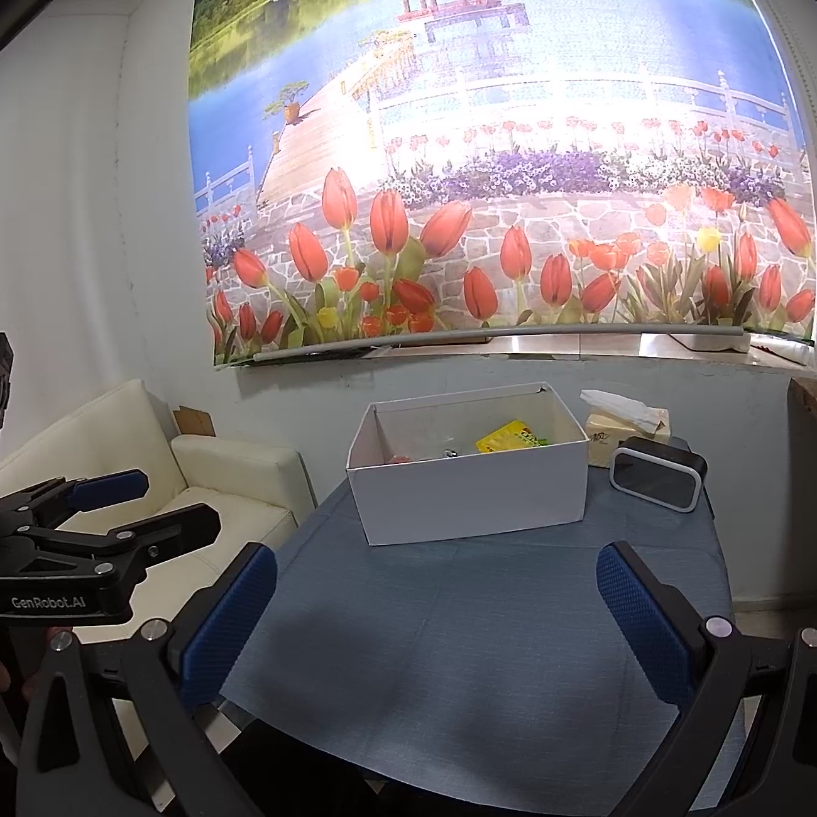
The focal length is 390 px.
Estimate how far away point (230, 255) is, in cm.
78.5
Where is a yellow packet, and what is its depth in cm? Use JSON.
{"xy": [515, 435], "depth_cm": 58.0}
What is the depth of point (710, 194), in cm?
45.3
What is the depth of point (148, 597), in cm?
71.1
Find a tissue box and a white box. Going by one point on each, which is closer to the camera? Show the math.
Tissue box: at (605, 429), depth ≈ 53.2 cm
White box: at (469, 494), depth ≈ 44.8 cm
Depths: 44.8 < 53.2
Closer to the camera: white box
